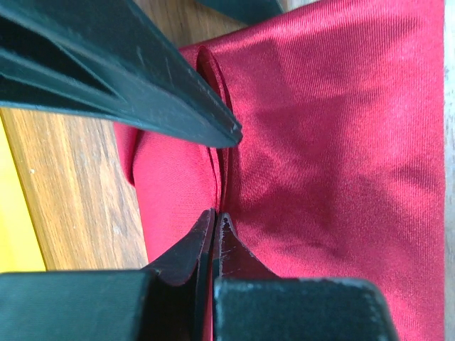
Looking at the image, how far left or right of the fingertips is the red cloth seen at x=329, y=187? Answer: 2.1 in right.
